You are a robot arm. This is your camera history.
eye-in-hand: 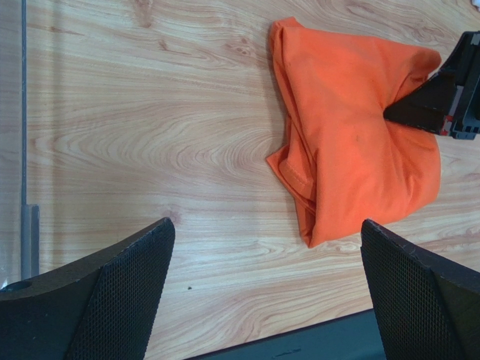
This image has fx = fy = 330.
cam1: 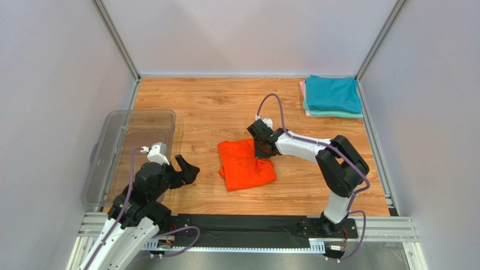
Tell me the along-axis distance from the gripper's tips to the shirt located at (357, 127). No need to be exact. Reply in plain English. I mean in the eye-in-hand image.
18cm from the fingertips.
